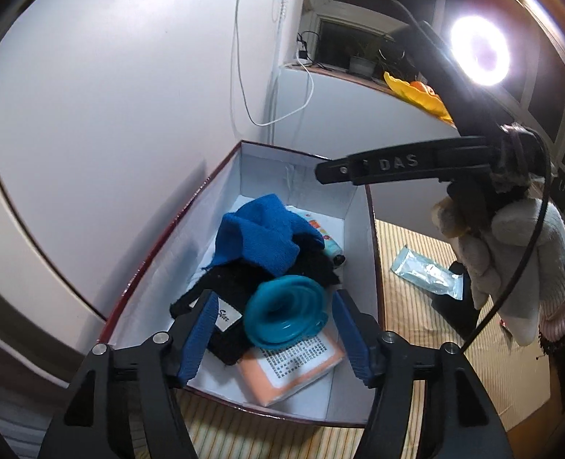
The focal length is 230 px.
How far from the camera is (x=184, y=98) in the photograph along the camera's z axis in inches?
7.82

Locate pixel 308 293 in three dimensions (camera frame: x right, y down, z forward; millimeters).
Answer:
(19, 47, 159)

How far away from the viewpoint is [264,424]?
0.498 feet

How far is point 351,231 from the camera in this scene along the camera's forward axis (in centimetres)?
29.1

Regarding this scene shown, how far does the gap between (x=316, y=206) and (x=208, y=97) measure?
0.234 m

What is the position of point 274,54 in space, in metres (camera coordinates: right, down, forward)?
(-0.017, -0.457, 0.458)

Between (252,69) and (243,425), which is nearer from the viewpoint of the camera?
(243,425)

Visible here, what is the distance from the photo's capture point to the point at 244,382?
0.571 ft

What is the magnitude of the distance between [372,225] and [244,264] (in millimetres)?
135

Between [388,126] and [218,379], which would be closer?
[218,379]

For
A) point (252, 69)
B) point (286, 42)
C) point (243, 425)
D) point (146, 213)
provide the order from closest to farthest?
point (243, 425), point (146, 213), point (252, 69), point (286, 42)

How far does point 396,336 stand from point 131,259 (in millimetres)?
221

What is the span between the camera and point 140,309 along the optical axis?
0.485 ft

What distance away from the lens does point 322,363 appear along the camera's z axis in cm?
16.1

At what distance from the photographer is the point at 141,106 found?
14.1 centimetres

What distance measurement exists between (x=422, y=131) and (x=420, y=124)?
2.3 cm

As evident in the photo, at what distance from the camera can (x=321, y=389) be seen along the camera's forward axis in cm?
17.9

